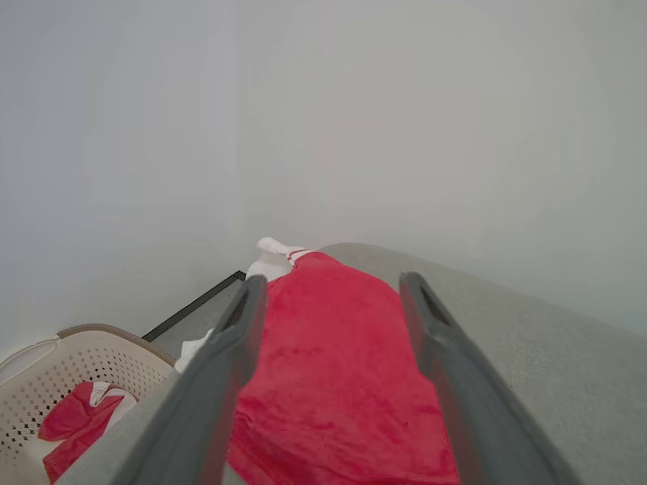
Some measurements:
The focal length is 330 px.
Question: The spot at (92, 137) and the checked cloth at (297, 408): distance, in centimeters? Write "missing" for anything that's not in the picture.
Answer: missing

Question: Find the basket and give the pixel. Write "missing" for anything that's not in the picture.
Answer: (7, 384)

